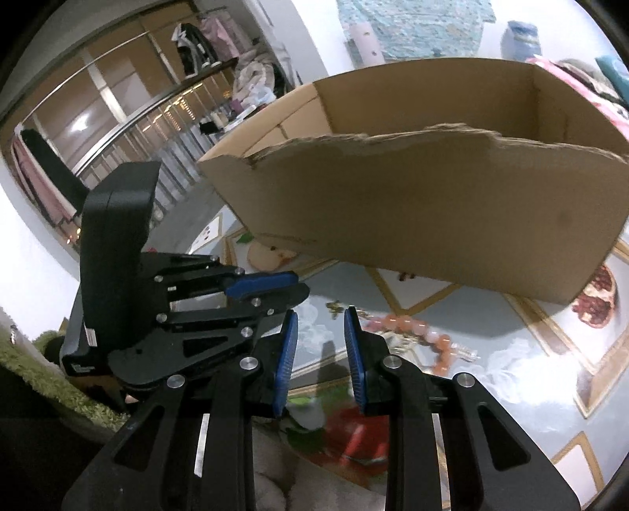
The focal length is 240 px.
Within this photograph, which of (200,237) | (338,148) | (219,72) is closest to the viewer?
(338,148)

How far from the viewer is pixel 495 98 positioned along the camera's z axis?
0.161 m

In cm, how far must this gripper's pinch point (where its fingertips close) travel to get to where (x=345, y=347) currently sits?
3.1

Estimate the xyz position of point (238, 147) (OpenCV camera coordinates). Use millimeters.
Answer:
(-76, -102, 196)

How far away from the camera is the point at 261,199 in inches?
6.52

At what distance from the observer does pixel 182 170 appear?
2.047m

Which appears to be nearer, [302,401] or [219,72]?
[302,401]

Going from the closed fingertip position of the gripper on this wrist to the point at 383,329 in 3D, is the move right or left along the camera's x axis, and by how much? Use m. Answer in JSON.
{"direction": "right", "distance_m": 0.037}

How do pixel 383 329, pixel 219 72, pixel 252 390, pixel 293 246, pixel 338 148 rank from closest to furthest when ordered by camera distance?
pixel 252 390, pixel 338 148, pixel 383 329, pixel 293 246, pixel 219 72

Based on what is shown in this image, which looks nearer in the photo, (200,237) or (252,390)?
(252,390)

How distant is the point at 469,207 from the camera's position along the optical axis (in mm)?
88

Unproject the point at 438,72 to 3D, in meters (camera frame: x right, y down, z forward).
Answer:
(0.124, -0.197, 0.176)

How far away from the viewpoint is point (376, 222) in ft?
0.426

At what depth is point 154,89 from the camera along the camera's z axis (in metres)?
1.471

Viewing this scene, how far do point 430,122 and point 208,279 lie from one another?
0.280m

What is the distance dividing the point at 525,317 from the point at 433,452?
117mm

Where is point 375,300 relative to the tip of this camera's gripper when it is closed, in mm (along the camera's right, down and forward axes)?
(35, -9, 30)

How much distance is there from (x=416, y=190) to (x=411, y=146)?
0.022 m

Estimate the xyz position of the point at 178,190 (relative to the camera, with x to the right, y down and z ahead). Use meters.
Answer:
(-1.450, -0.703, 2.085)

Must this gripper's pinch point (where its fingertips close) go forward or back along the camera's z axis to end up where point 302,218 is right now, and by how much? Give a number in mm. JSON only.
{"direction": "forward", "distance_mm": 33}

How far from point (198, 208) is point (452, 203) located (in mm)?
2081

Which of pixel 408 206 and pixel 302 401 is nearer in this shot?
pixel 408 206

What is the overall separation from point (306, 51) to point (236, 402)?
2078 millimetres

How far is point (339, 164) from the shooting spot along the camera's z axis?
0.106m

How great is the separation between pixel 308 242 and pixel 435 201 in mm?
111

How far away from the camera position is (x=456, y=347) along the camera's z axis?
0.118 metres

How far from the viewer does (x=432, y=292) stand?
0.475 ft
